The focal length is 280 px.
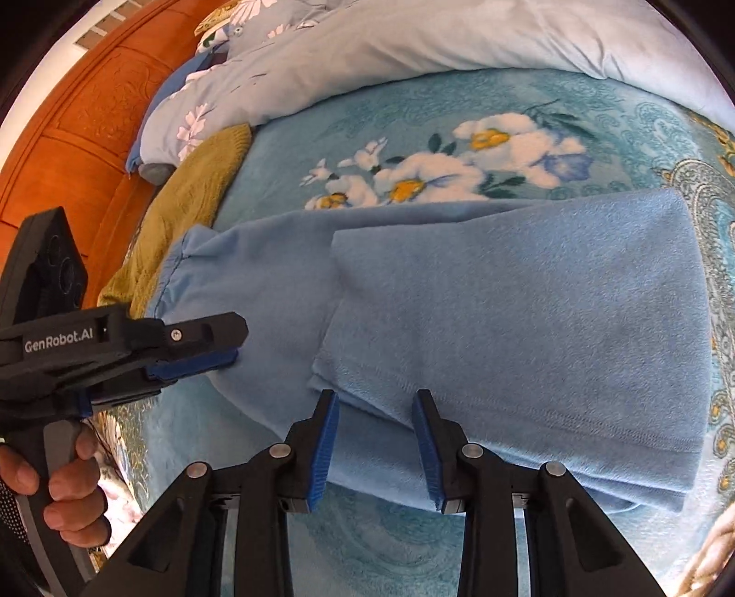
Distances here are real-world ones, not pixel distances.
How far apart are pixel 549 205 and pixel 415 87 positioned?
20.7 centimetres

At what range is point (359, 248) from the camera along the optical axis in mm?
156

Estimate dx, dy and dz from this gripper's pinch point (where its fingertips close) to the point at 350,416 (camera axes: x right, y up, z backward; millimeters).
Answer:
(-13, -14, -15)

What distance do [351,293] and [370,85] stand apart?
268mm

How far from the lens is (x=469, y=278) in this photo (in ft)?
0.419

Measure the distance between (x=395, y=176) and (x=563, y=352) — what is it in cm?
16.6

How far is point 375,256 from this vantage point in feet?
0.493

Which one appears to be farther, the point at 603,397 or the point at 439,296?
the point at 439,296

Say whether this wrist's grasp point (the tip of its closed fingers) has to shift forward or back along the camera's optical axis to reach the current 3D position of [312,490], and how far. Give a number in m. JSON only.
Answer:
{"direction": "back", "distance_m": 0.063}

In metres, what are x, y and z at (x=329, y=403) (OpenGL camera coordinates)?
(-0.017, -0.032, -0.106)

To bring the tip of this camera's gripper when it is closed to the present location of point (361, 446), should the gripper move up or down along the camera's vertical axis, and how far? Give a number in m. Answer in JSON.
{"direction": "down", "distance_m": 0.027}

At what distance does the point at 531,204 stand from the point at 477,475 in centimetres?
13.3

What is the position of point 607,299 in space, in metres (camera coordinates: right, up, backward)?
(0.105, 0.010, -0.093)

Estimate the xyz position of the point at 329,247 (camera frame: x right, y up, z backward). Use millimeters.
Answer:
(-29, 50, -183)

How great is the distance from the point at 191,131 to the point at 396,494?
0.645 meters

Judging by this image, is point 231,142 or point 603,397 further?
point 231,142

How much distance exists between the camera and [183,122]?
37.2cm

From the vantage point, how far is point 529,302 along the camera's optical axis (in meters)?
0.112

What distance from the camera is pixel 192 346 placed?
0.113m

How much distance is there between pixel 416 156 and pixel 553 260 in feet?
0.441

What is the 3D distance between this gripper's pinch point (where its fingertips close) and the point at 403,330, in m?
0.036

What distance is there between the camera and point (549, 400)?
97 millimetres

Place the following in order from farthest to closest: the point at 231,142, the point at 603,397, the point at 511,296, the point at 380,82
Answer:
the point at 231,142, the point at 380,82, the point at 511,296, the point at 603,397

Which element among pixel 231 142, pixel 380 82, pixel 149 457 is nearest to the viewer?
pixel 380 82

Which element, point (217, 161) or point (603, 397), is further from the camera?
point (217, 161)

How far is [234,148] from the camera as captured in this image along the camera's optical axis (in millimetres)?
307

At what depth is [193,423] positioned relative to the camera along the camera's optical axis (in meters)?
0.232
